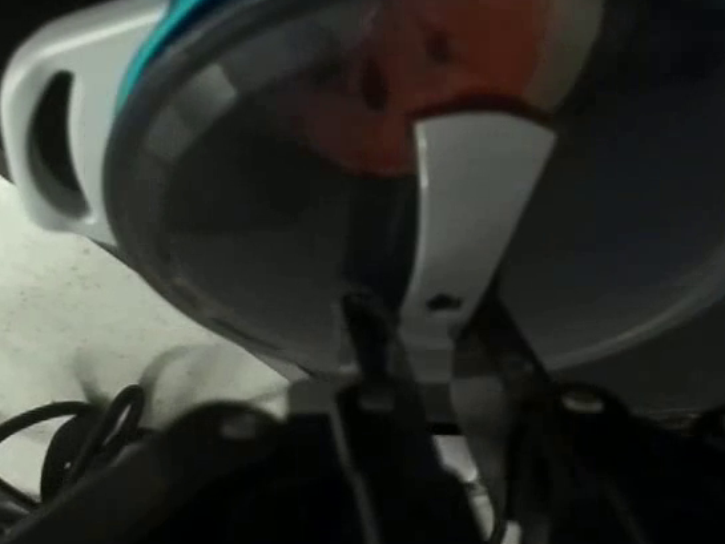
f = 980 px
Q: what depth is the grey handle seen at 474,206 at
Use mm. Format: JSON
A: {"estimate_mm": 148}
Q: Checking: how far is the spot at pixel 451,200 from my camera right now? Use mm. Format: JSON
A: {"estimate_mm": 147}
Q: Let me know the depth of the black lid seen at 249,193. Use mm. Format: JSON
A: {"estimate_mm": 151}
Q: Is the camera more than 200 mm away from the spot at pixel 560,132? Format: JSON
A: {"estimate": false}
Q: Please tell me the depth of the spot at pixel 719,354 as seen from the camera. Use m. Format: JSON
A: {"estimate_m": 0.402}
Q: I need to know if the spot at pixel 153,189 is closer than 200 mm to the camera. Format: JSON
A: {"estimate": true}
